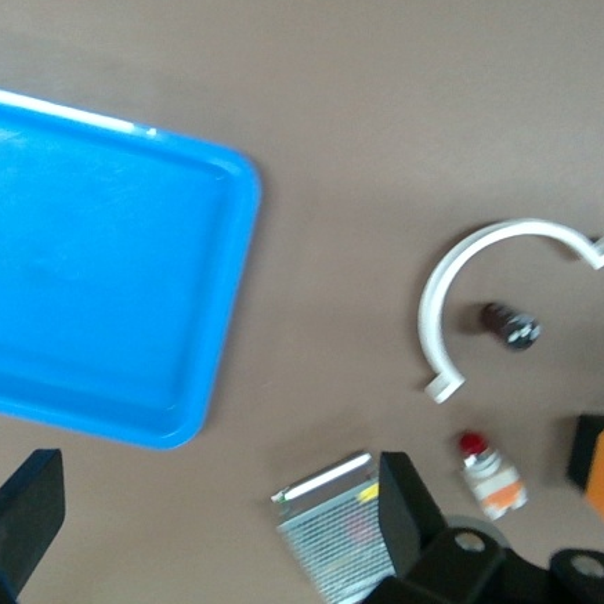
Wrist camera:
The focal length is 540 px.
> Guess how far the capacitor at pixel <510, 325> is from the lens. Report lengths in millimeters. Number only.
430
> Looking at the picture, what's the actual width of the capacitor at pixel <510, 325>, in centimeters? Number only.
3
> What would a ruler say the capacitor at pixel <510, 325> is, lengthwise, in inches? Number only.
2
